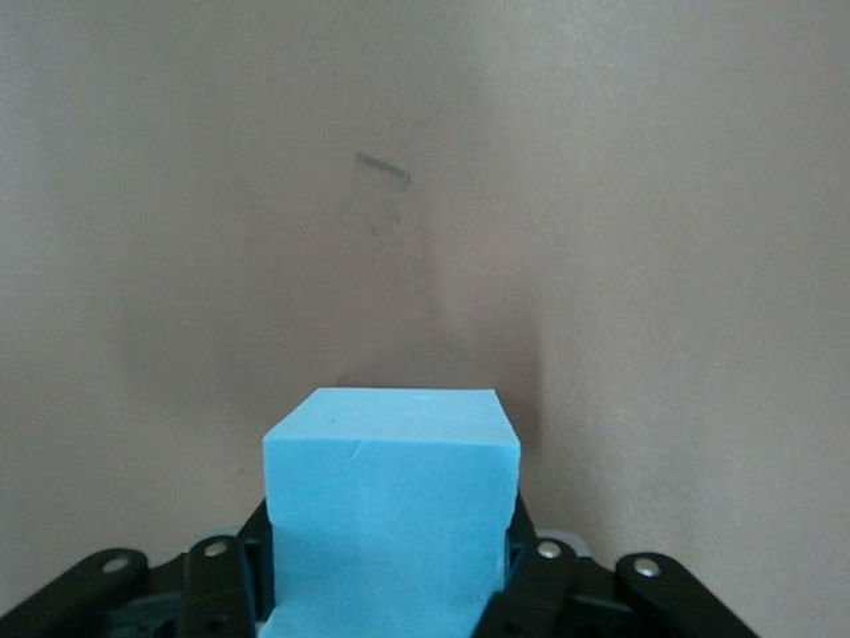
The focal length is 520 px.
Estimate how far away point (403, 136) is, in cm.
17.3
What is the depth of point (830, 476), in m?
0.170
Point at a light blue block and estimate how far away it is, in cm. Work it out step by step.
Location: (391, 484)
Endpoints: (269, 512), (510, 515)
Span in pixels = sqrt((510 - 269)^2 + (515 - 512)^2) = 241 px
Real span ≈ 5.6 cm
Distance from the camera = focal length * real span / span in pixels = 520 * 5.6 / 241 = 12.1 cm
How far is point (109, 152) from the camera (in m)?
0.183
